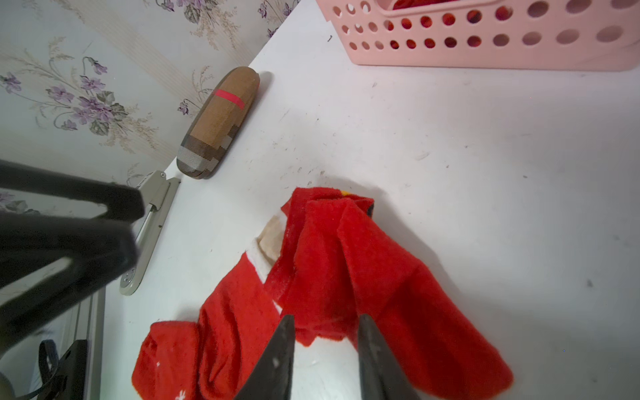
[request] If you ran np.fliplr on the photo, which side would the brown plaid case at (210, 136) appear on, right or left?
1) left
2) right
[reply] 2
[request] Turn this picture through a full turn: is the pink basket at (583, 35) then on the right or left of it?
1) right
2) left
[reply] 1
